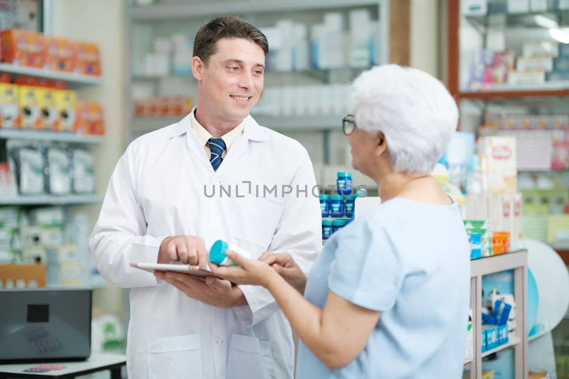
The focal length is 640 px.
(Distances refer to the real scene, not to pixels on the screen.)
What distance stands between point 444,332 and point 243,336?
0.72 m

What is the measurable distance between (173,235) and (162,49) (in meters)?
3.54

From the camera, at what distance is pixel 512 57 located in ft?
15.1

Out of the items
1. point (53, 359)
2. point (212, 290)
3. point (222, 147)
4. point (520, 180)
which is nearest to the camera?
point (212, 290)

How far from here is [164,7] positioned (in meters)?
4.89

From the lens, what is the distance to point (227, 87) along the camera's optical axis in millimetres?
1963

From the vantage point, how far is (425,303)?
1.30 m

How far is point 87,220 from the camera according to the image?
16.6 ft

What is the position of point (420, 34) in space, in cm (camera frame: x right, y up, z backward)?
(104, 118, -484)

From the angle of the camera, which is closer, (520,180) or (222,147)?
(222,147)

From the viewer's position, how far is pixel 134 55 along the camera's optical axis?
202 inches

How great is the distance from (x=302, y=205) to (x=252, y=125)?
33 centimetres

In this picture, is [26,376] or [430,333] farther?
[26,376]

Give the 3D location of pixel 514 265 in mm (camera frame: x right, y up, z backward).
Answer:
(981, -326, -2719)

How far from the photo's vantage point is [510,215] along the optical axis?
9.18ft

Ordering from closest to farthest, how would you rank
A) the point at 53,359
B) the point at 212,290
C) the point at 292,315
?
1. the point at 292,315
2. the point at 212,290
3. the point at 53,359

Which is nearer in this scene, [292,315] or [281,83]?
[292,315]

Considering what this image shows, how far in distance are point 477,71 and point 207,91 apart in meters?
3.14

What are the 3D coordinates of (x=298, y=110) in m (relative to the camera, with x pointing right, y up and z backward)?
(0.10, 0.58, -4.67)

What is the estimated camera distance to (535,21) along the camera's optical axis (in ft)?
15.1

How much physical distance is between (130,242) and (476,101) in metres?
3.54

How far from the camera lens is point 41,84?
4.71 meters

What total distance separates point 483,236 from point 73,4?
4.22 metres
